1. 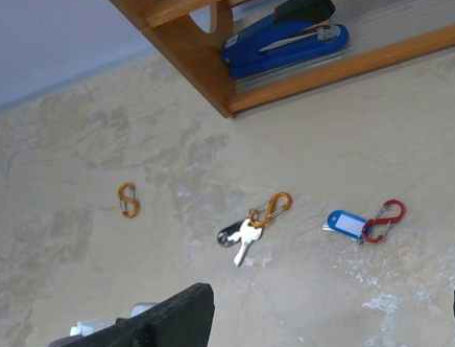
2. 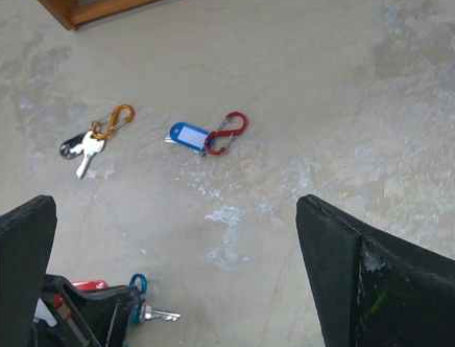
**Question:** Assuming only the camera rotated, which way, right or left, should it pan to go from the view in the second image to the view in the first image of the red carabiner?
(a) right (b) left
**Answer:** (b)

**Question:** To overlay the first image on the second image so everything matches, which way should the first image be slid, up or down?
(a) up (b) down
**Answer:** (a)

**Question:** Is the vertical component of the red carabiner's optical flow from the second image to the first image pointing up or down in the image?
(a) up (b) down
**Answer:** (b)

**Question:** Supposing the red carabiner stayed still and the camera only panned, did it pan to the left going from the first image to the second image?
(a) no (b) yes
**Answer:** (a)

